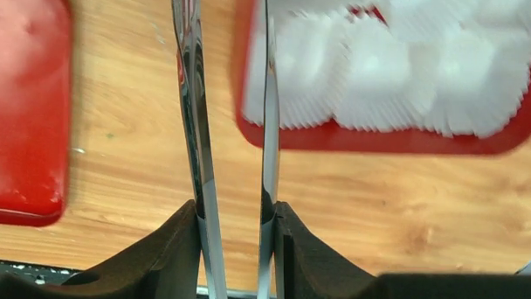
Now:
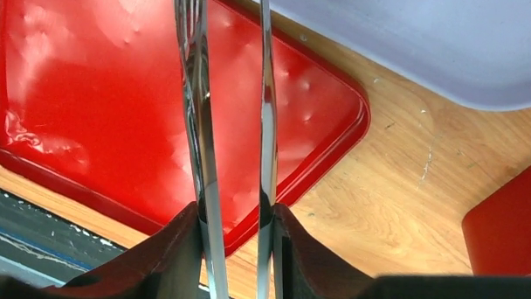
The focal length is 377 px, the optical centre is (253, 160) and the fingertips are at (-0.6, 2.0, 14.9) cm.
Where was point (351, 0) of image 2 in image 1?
out of view
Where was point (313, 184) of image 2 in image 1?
[78, 99]
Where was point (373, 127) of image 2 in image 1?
[86, 14]
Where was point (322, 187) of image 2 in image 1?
[97, 100]
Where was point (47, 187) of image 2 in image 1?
out of view
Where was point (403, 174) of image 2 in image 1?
[148, 54]
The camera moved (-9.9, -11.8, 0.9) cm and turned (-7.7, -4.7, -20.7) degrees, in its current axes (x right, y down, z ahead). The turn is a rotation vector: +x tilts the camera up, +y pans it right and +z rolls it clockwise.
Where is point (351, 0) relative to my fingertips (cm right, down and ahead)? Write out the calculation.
Same point in image 1: out of view, so can't triangulate
Depth ≈ 14.9 cm
Right of the camera = (x - centre x) · depth / focal length = (351 - 253) · 14.9 / 377 = 3.9 cm
Down from the camera = (y - centre y) · depth / focal length = (0 - 160) · 14.9 / 377 = -6.3 cm
From the fingertips = (right, down, depth) - fingertips = (3.9, -6.3, 14.9) - (-0.6, 2.0, 14.9) = (4.5, -8.3, 0.0) cm
If I closed now, would that point be between the fingertips? no
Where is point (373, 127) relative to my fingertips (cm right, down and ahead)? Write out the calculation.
Same point in image 1: (86, 14)
Lens distortion: small
Corrected for the turn = (86, 14) rotated by (7.7, 4.7, 20.7) degrees = (184, -90)
Disparity in y = -90 - 127 = -217 px
Pixels from centre = -90 - 160 = -250 px
Depth = (focal length · move down - pixels from centre · move ahead) / disparity = (377 · (-11.8) - (-250) · 0.9) / (-217) = (-4448.6 - (-225)) / (-217) = -4223.6 / (-217) = 19.5 cm
Right of the camera = (x - centre x) · depth / focal length = (373 - 253) · 19.5 / 377 = 6.2 cm
Down from the camera = (y - centre y) · depth / focal length = (127 - 160) · 19.5 / 377 = -1.7 cm
From the fingertips = (right, down, depth) - fingertips = (6.2, -1.7, 19.5) - (-0.6, 2.0, 14.9) = (6.8, -3.7, 4.6) cm
If I closed now, would that point be between the fingertips? no
